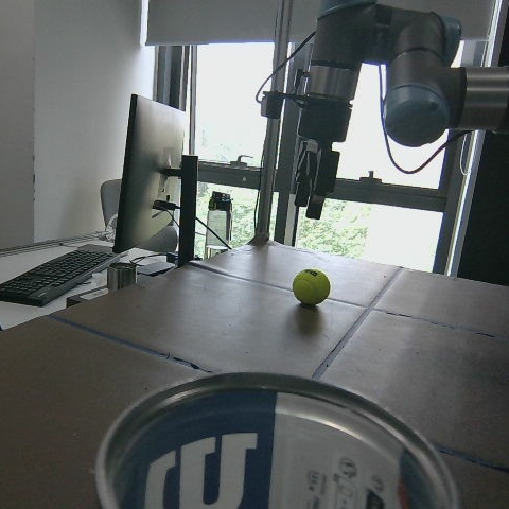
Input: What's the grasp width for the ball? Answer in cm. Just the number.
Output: 6.5
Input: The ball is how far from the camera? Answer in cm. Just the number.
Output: 86.6
